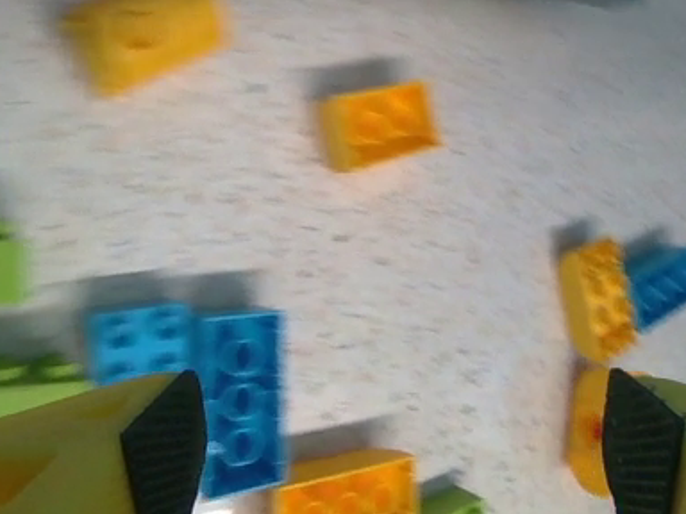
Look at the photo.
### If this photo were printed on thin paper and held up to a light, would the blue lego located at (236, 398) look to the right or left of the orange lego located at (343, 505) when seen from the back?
right

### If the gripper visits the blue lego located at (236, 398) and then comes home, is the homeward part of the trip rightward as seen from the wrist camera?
yes

